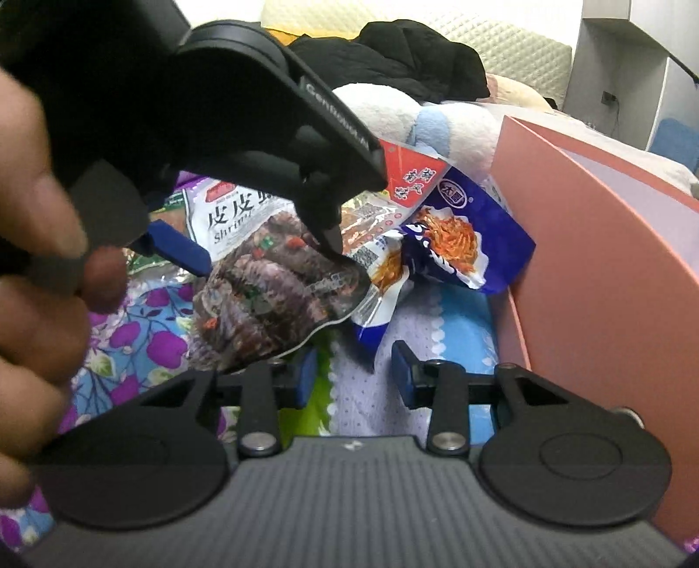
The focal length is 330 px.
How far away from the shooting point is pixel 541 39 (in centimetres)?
128.5

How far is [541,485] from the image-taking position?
39mm

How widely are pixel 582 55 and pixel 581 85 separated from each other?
8.20 inches

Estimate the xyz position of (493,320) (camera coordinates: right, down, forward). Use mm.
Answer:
(91, 33, 201)

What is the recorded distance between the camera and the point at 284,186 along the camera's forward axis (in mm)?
130

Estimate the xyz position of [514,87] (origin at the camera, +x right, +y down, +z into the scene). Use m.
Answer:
(0.566, -0.649, 0.920)

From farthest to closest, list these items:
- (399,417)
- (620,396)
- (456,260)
(456,260), (399,417), (620,396)

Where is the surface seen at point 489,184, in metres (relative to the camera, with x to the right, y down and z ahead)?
(0.124, -0.080, 0.276)

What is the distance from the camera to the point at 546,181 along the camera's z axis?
0.513ft

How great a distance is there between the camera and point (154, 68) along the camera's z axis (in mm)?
64

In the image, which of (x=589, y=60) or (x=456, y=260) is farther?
(x=589, y=60)

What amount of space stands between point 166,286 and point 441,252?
18.7 centimetres

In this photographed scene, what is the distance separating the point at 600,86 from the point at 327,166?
7.523ft

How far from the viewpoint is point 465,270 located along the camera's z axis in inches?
7.83

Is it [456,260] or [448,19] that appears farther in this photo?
[448,19]

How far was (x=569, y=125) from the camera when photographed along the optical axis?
2.323 ft

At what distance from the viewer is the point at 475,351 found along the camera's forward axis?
0.602ft

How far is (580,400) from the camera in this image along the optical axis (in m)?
0.061

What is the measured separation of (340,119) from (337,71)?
61.2 centimetres

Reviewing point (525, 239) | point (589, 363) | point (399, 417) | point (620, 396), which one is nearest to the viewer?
point (620, 396)

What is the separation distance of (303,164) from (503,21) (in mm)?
1975

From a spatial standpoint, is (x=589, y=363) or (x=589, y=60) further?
(x=589, y=60)

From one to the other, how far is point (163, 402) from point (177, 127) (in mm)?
80
